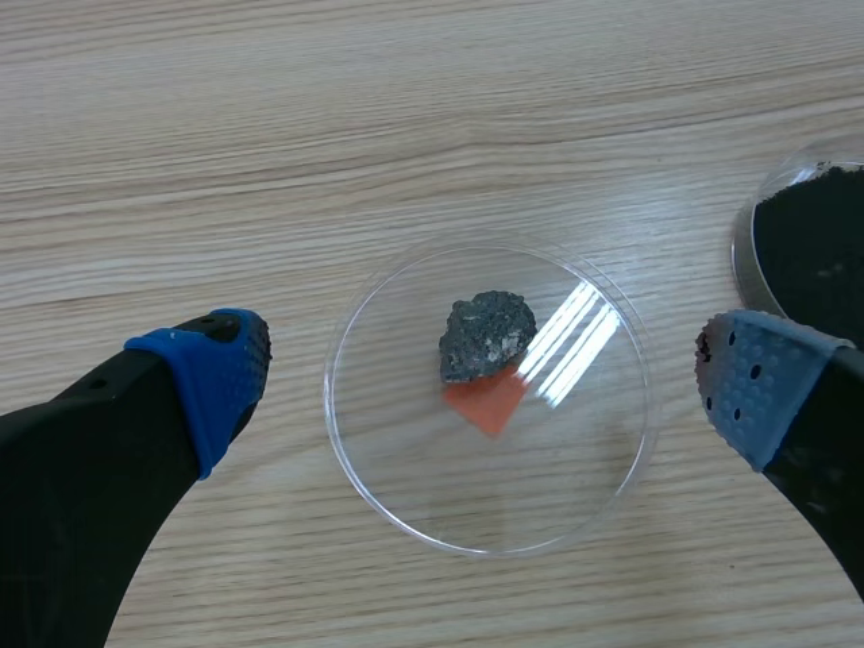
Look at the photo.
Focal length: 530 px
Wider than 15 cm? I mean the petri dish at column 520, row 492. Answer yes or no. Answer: no
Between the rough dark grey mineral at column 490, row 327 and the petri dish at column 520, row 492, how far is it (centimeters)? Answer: 4.7 cm
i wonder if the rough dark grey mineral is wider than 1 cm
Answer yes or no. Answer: yes
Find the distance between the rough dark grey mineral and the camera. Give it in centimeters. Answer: 15.5 cm
